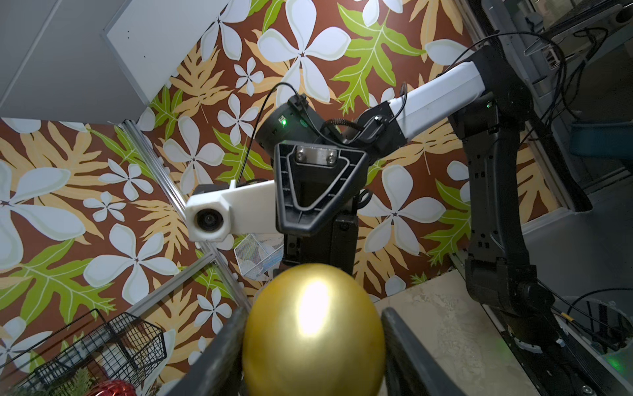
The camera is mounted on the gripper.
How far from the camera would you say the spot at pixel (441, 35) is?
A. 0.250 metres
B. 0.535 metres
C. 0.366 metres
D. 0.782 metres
B. 0.535 metres

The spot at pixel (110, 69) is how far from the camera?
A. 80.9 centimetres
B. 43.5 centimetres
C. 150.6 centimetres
A. 80.9 centimetres

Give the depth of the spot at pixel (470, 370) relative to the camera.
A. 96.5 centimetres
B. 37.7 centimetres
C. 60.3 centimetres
B. 37.7 centimetres

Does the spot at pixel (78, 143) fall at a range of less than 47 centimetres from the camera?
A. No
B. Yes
A. No

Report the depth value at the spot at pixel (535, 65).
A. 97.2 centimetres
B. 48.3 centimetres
B. 48.3 centimetres

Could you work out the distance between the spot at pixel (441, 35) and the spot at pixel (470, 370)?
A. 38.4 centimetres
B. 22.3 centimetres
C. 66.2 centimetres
C. 66.2 centimetres

